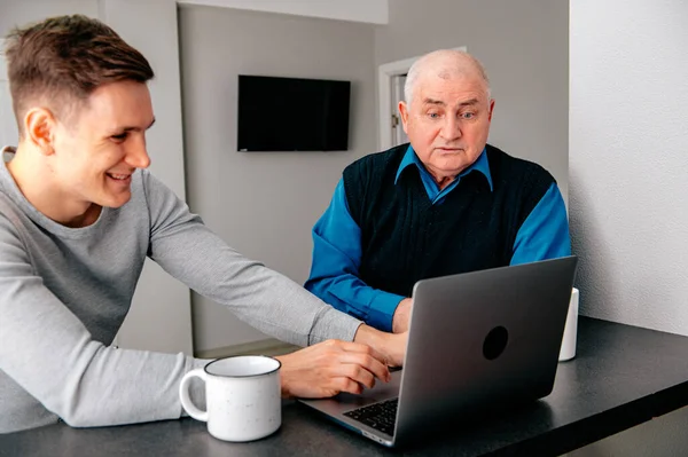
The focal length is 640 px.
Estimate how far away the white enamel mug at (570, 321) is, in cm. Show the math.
Edge pixels: (578, 289), (565, 361)
Actual size ≈ 13.5 cm
Apparent size = √((578 − 565)² + (361 − 289)²) = 73 px
Distance from the camera = focal length × actual size ÷ apparent size = 640 × 13.5 ÷ 73 = 118.4 cm
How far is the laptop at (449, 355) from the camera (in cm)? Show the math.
Edge pixels: (300, 400), (570, 307)
Actual size ≈ 38.2 cm
Apparent size = √((570 − 300)² + (400 − 307)²) = 286 px
Distance from the camera = focal length × actual size ÷ apparent size = 640 × 38.2 ÷ 286 = 85.5 cm
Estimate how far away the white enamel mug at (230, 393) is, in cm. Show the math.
Edge pixels: (179, 398), (281, 398)
Actual size ≈ 13.5 cm
Apparent size = 281 − 179 = 102 px
Distance from the camera = focal length × actual size ÷ apparent size = 640 × 13.5 ÷ 102 = 84.7 cm
